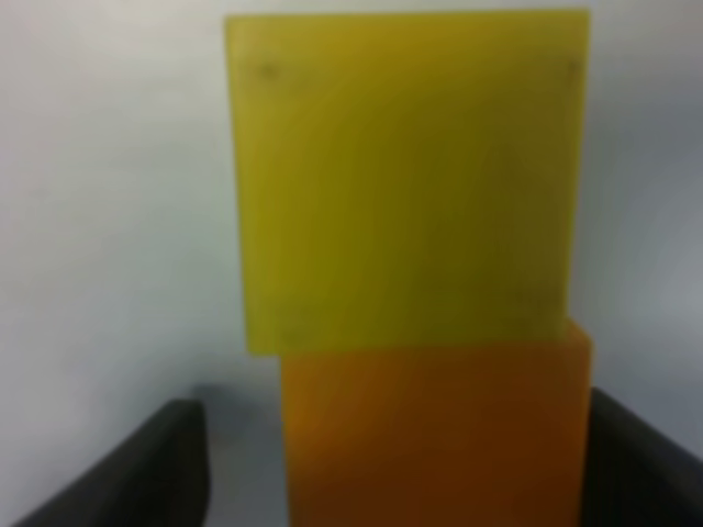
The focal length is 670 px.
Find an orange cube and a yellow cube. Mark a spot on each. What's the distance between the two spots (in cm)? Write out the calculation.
Orange cube: at (434, 434), depth ≈ 9.1 cm
Yellow cube: at (406, 175), depth ≈ 7.9 cm
Gap in the image plane ≈ 3.4 cm
Depth gap = 9.1 - 7.9 = 1.2 cm
Total distance = √(gap in the image plane² + depth gap²) = √(3.4² + 1.2²) = 3.6 cm
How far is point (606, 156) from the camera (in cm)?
11.7
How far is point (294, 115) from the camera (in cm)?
8.0
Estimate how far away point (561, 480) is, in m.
0.10
